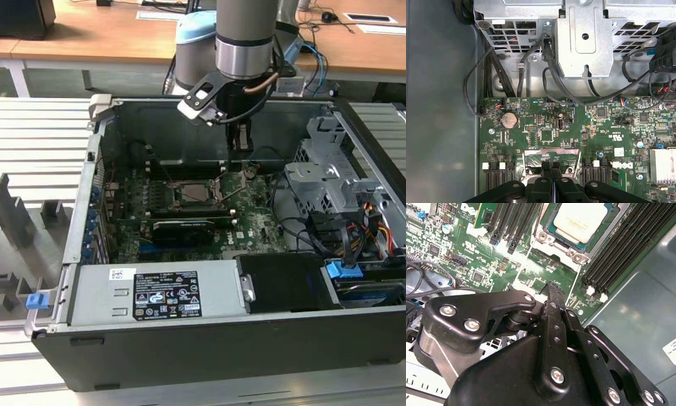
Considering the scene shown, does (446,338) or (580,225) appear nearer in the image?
(446,338)

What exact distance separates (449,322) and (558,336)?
0.166ft

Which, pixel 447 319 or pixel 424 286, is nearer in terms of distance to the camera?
pixel 447 319

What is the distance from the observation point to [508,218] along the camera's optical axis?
0.175 m

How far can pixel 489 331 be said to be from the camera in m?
0.094

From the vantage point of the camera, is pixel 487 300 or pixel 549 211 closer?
pixel 487 300

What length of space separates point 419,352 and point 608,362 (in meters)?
0.101

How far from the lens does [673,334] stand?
12.8cm

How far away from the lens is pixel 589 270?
0.664ft

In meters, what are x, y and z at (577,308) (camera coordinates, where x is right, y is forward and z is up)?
(0.052, 0.236, -0.006)

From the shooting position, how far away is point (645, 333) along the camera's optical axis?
0.498ft

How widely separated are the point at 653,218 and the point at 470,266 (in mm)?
212

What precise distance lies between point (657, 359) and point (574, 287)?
0.181m

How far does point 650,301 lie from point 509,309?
140 millimetres

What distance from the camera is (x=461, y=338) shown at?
2.50 inches

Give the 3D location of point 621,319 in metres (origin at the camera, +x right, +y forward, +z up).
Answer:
(0.091, 0.187, -0.018)

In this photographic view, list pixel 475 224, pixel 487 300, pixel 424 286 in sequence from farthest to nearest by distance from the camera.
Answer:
1. pixel 424 286
2. pixel 475 224
3. pixel 487 300

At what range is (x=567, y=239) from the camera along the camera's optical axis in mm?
181

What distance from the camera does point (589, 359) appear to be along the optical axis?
3.14 inches

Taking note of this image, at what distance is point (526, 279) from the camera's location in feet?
0.710

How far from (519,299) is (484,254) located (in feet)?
0.400

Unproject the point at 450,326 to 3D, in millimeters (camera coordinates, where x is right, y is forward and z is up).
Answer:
(-34, 64, -8)

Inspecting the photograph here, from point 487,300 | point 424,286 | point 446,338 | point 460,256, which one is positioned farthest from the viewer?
point 424,286
